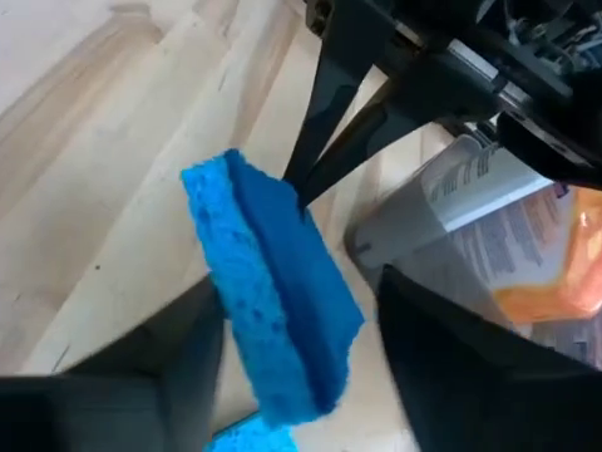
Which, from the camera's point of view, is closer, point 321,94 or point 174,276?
point 321,94

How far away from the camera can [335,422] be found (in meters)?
0.250

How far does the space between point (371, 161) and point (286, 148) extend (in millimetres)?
106

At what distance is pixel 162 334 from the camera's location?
0.069 m

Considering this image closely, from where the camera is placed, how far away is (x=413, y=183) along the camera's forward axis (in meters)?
0.284

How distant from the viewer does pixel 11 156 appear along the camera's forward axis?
192 millimetres

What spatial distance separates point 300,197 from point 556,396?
0.116m

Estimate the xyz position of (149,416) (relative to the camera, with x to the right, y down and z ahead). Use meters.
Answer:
(-0.020, 0.025, 0.053)

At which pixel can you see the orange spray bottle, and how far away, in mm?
(597,251), 247 mm

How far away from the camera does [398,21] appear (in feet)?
0.451

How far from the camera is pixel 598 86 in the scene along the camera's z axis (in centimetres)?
13.5

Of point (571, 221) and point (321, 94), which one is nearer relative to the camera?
point (321, 94)

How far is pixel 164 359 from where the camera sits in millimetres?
61

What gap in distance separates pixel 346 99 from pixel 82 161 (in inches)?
6.02

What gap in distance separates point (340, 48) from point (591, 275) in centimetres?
21.3

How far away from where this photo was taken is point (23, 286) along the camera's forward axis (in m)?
0.174

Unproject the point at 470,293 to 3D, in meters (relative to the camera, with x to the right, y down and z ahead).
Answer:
(0.113, 0.045, 0.281)
